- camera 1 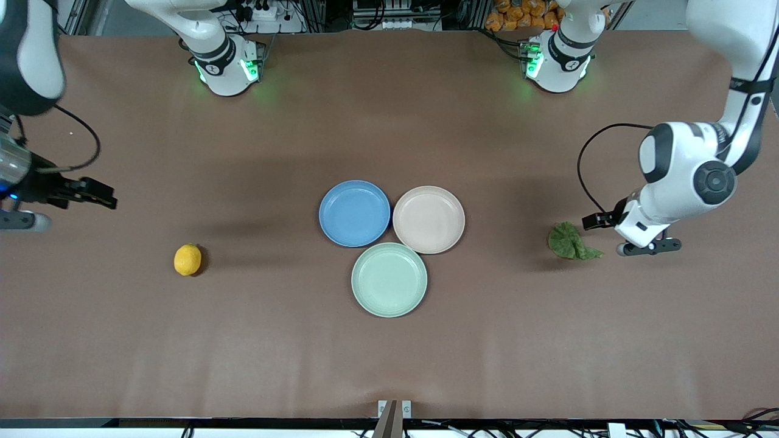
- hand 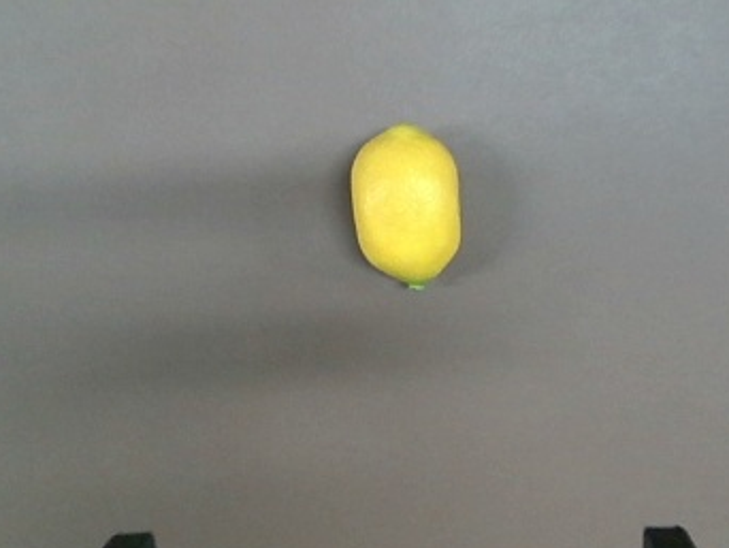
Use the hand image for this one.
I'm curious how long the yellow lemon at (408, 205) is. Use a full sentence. End to end, the yellow lemon at (408, 205) spans about 3.4 in.
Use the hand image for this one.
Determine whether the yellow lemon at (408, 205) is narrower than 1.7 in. No
